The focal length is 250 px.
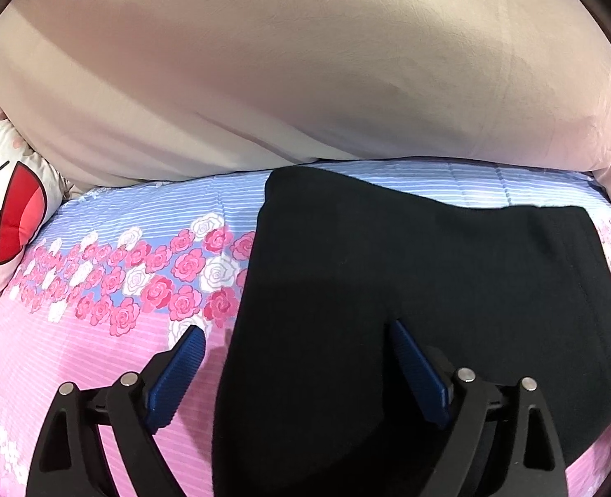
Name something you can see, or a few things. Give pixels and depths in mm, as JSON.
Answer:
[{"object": "beige cloth", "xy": [297, 89], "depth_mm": 168}, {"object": "black pants", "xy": [420, 283], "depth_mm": 133}]

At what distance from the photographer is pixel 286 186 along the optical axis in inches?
6.87

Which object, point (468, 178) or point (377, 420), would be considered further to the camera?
point (468, 178)

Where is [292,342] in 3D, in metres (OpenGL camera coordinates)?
(-0.006, -0.044, -0.114)

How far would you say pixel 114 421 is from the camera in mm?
42

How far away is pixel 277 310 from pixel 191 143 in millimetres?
217

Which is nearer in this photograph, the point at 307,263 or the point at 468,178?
the point at 307,263

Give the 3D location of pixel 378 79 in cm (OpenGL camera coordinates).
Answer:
(5.3, 12.0, -14.6)

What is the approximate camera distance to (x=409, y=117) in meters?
0.178

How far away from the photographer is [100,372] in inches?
5.28

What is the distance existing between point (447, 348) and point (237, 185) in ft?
0.834

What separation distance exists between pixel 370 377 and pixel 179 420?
119mm

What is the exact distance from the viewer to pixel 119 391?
0.054m

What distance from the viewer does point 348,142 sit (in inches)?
9.09

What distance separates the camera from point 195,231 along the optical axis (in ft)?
0.766

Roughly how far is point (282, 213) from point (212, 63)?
130mm

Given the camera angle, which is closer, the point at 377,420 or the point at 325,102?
the point at 377,420

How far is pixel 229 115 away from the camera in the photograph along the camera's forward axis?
0.206 metres
